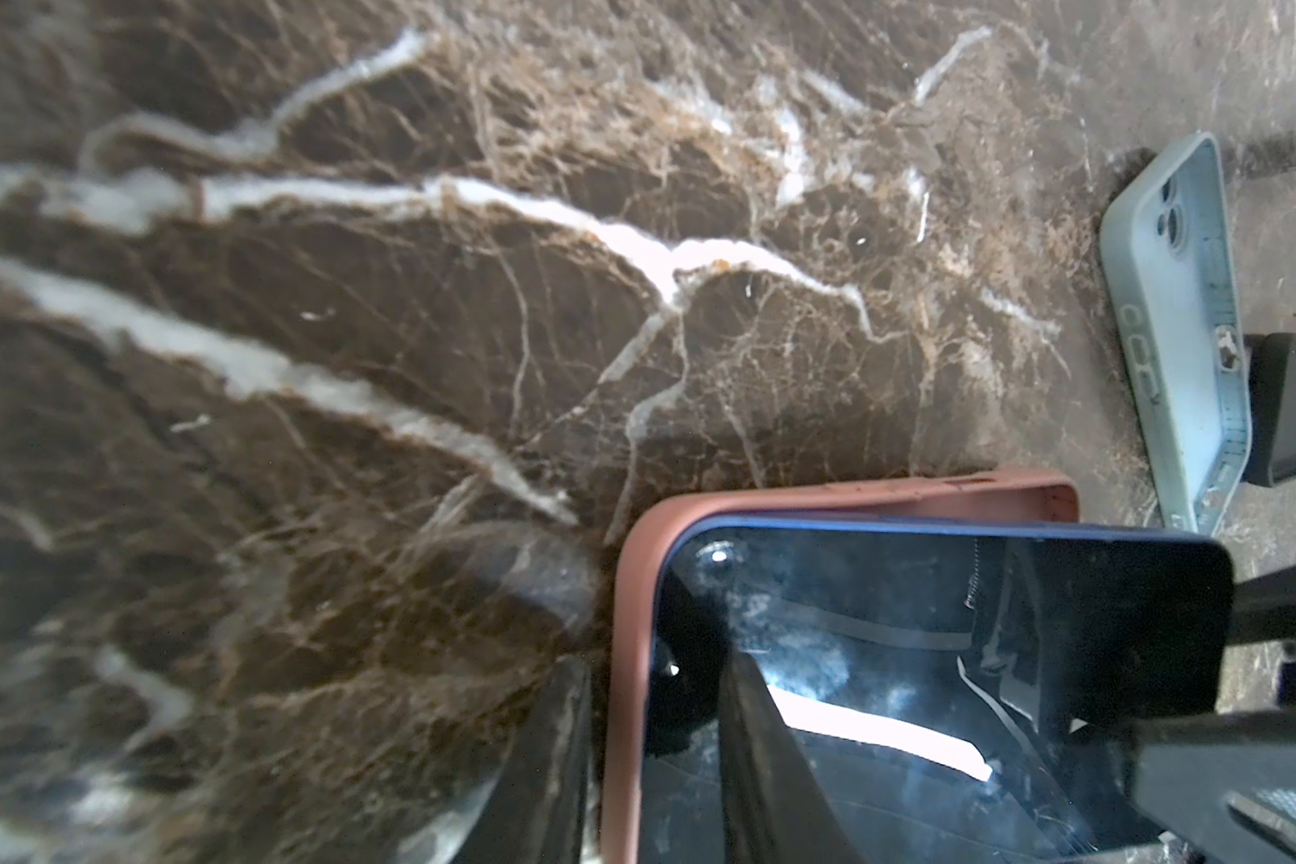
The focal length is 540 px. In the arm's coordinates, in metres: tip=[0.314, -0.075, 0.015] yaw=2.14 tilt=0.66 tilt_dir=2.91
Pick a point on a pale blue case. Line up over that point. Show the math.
Pale blue case: pixel (1174, 317)
Where the gripper would land: (647, 693)
Offset right in the picture ~ 0.252 m
Offset up in the picture ~ 0.071 m
Picture right, in the arm's axes = (cos(yaw), sin(yaw)) = (cos(2.14), sin(2.14)) = (-0.539, 0.842)
Picture up, in the arm's axes = (-sin(yaw), cos(yaw)) = (-0.842, -0.539)
Move = offset right * picture right + offset up * picture up = 0.252 * (-0.539, 0.842) + 0.071 * (-0.842, -0.539) = (-0.196, 0.174) m
New position = tip + move = (0.314, -0.075) + (-0.196, 0.174) = (0.118, 0.099) m
Distance to move = sqrt((-0.196)**2 + 0.174**2) = 0.262 m
Lined up before moving (within 0.02 m)? 0.262 >= 0.02, so no
